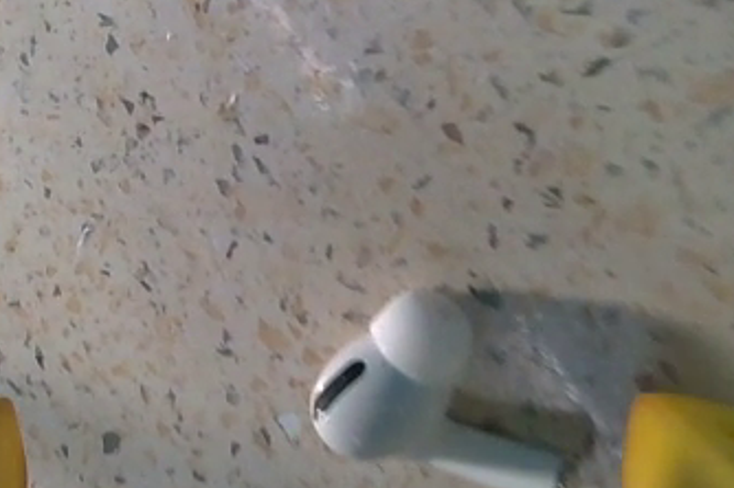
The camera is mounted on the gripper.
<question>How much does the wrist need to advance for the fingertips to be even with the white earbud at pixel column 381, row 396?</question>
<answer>Approx. 0.010 m</answer>
